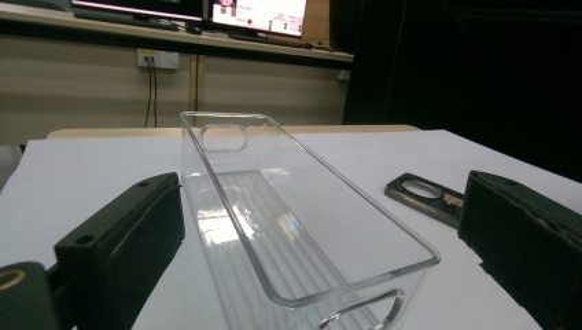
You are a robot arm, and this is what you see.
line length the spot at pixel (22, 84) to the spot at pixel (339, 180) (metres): 1.432
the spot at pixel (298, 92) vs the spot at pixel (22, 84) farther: spot at pixel (298, 92)
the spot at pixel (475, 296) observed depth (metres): 0.238
